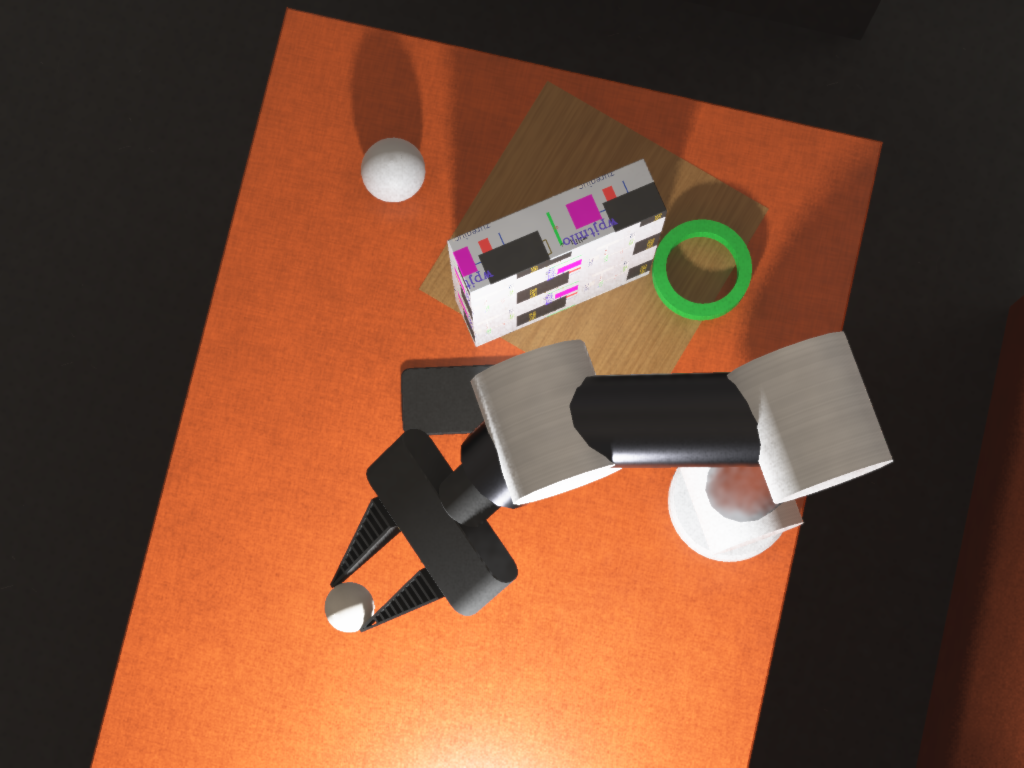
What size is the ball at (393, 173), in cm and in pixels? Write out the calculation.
True size ~ 6.4 cm
Endpoints: (393, 138), (393, 201)
Size in pixels = 201 - 138 = 63 px
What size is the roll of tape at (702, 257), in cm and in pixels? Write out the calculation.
True size ~ 10.5 cm
Endpoints: (702, 219), (702, 319)
Size in pixels = 319 - 219 = 100 px
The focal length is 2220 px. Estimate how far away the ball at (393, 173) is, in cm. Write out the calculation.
Distance = focal length * true size / size in pixels = 2220 * 6.4 / 63 = 225.5 cm
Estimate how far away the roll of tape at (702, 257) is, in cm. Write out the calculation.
Distance = focal length * true size / size in pixels = 2220 * 10.5 / 100 = 233.1 cm
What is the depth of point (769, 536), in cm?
219.5
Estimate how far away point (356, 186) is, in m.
2.33
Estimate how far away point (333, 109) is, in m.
2.35
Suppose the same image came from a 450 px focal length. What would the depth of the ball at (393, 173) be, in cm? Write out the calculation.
Distance = focal length * true size / size in pixels = 450 * 6.4 / 63 = 45.7 cm
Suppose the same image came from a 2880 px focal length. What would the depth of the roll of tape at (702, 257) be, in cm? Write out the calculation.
Distance = focal length * true size / size in pixels = 2880 * 10.5 / 100 = 302.4 cm
